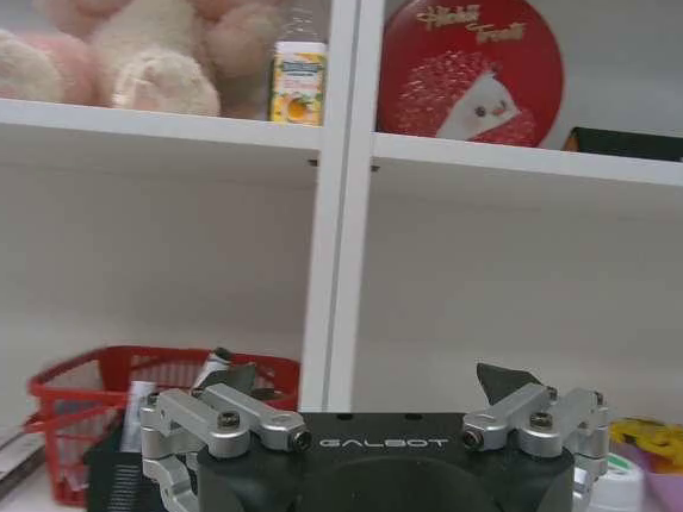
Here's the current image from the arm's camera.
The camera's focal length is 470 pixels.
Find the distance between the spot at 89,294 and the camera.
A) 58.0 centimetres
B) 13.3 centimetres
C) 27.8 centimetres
A
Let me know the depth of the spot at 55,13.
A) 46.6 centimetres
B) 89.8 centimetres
A
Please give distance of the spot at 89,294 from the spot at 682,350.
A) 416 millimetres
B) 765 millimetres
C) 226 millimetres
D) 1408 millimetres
B
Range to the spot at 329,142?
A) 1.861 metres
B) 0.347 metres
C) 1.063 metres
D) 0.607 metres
B
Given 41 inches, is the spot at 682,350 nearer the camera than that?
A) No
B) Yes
B
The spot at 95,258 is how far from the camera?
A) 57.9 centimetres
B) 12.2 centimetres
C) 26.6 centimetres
A
